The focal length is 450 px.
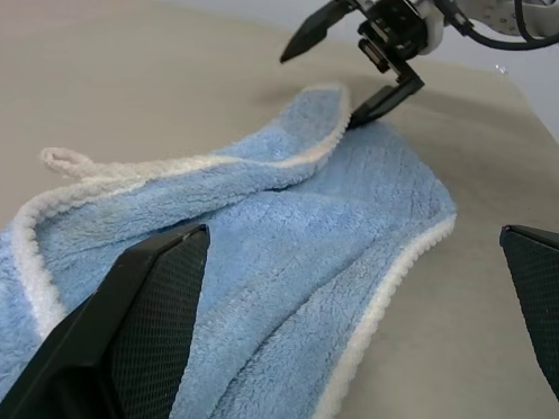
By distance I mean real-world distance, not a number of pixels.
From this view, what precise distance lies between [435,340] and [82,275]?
0.144 meters

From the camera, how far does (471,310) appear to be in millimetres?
200

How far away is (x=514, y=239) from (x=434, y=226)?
139 mm

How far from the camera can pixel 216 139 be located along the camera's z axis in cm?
31.3

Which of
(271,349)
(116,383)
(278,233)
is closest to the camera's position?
(116,383)

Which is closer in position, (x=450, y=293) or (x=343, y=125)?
(x=450, y=293)

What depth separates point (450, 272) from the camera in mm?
224

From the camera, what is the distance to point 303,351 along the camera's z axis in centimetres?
15.8

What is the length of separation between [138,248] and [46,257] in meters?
0.107

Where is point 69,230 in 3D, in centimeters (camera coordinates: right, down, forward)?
(-8.4, 0.8, 18.2)

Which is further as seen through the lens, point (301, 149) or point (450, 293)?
point (301, 149)

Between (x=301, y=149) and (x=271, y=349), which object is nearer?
(x=271, y=349)

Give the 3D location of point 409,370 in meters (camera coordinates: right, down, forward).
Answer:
(0.051, 0.062, 0.169)

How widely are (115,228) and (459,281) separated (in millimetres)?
165

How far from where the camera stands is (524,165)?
349 mm

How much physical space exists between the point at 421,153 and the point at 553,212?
0.103 metres

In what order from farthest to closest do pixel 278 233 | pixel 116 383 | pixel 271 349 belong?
pixel 278 233, pixel 271 349, pixel 116 383

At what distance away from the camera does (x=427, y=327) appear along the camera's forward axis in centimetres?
18.9

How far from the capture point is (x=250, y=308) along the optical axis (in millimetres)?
169

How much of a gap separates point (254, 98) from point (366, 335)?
26.4cm

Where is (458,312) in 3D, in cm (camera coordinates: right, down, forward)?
(8.2, 4.7, 19.8)

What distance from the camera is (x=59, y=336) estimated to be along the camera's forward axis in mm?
64

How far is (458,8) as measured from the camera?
0.307 m
